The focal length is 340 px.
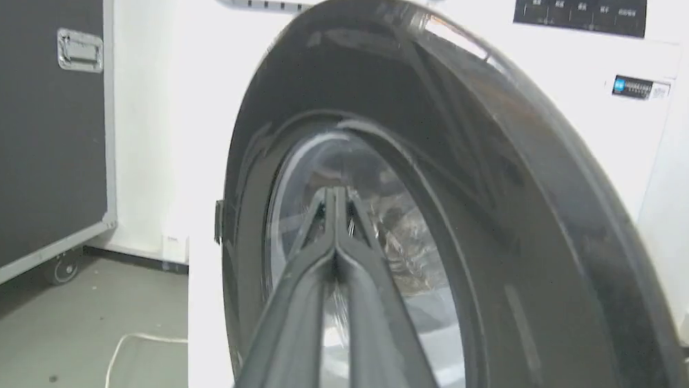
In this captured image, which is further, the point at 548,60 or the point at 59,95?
the point at 59,95

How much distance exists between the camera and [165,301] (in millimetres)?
1030

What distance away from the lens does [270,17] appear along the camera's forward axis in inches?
16.57

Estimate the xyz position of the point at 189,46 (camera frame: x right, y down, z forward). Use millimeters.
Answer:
(-472, -445, 995)

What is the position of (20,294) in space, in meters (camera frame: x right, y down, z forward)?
(-0.972, 0.302, 0.987)

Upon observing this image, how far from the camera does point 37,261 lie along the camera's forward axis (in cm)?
89.9

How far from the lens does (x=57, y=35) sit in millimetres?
833

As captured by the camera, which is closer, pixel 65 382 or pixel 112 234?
pixel 65 382

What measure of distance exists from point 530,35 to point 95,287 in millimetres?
1303

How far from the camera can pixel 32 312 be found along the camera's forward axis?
92.0 centimetres

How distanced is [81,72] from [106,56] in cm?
10.3

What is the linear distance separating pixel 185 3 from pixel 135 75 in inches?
11.03

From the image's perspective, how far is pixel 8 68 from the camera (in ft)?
2.415

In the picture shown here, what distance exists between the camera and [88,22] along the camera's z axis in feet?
2.983

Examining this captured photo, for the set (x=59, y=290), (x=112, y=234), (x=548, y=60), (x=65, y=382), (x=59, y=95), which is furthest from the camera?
(x=112, y=234)

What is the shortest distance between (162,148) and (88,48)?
1.129 ft

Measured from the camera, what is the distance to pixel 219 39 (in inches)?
17.05

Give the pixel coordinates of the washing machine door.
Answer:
(528, 226)
